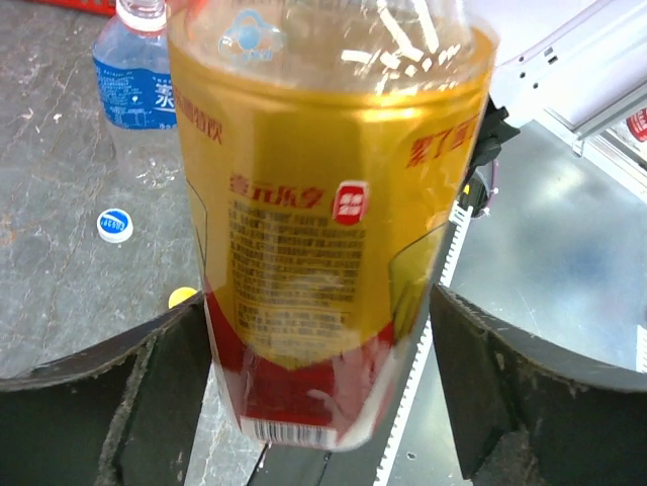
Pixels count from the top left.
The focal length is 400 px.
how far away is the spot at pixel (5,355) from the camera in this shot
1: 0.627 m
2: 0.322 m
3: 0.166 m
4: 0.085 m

2

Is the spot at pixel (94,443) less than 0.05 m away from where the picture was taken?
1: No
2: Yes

1

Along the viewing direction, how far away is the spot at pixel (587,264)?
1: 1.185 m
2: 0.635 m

2

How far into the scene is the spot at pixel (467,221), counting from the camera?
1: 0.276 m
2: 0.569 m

2

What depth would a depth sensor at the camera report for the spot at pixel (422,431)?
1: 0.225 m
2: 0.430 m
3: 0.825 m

2

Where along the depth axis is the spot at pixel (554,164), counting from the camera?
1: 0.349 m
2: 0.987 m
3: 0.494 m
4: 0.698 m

4

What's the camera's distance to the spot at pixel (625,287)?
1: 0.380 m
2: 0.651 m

2

